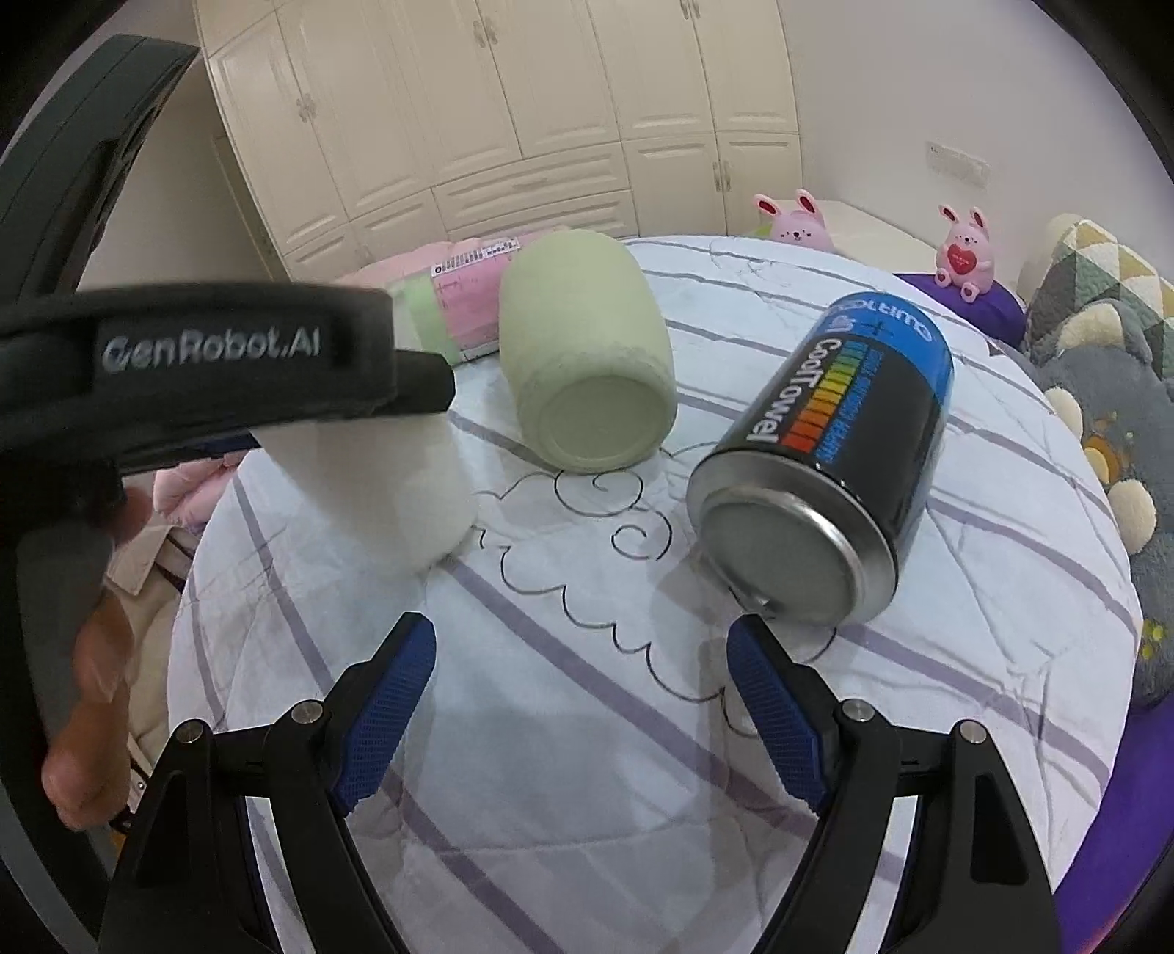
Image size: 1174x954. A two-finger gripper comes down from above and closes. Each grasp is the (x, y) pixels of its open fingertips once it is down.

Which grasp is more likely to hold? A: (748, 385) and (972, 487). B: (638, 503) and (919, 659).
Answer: A

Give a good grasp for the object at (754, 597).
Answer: [[748, 400], [960, 492]]

